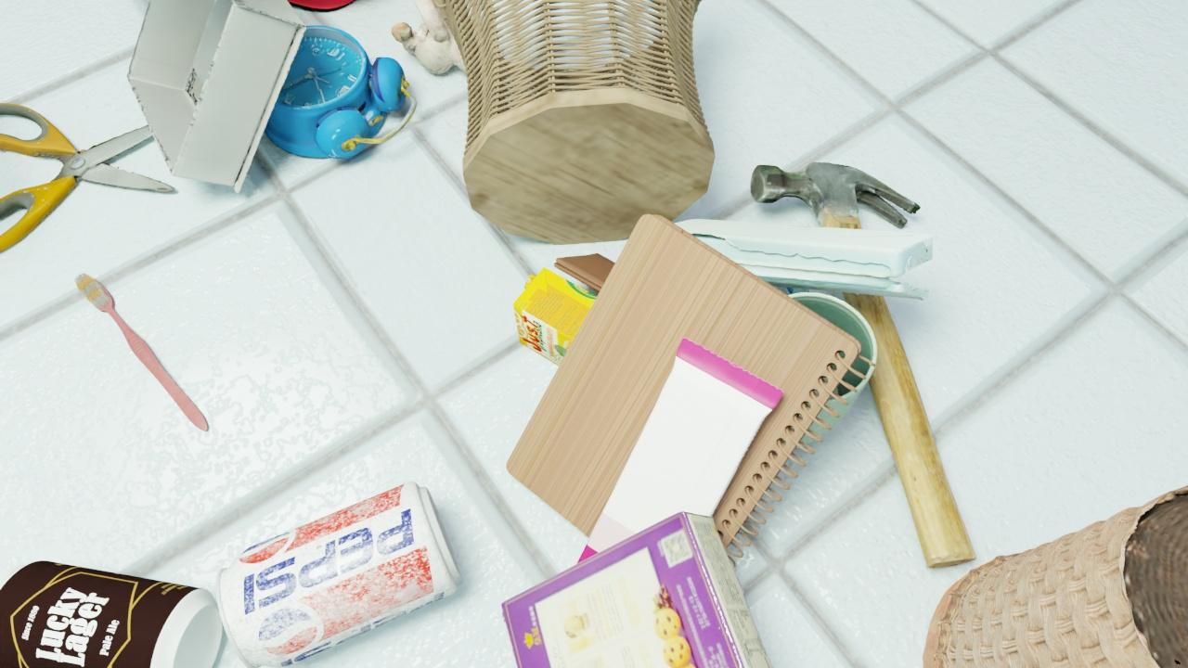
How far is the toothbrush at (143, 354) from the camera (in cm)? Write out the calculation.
Opposite edges: (80, 274), (208, 427)
Actual span across the view ≈ 15.6 cm
Span in the image = √((208 - 80)² + (427 - 274)²) = 199 px
Focal length ≈ 850 px
Distance from the camera = focal length · actual span / span in the image = 850 · 15.6 / 199 = 66.6 cm
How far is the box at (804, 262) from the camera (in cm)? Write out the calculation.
Opposite edges: (676, 224), (933, 245)
Actual span across the view ≈ 18.5 cm
Span in the image = √((933 - 676)² + (245 - 224)²) = 258 px
Distance from the camera = focal length · actual span / span in the image = 850 · 18.5 / 258 = 60.9 cm
